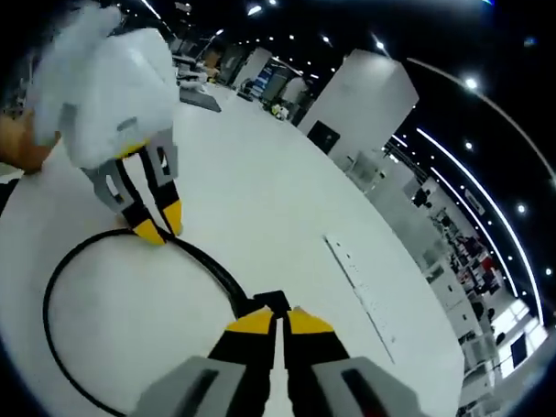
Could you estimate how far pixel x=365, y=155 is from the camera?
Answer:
2380 mm.
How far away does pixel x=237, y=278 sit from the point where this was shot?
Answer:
216 mm.
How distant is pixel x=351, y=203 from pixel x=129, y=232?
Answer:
702 mm.
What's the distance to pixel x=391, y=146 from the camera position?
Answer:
5247 mm.
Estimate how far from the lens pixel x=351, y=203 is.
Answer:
707 mm.
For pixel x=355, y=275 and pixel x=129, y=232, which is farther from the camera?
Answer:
Pixel x=355, y=275.
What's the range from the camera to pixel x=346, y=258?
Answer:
382 mm.
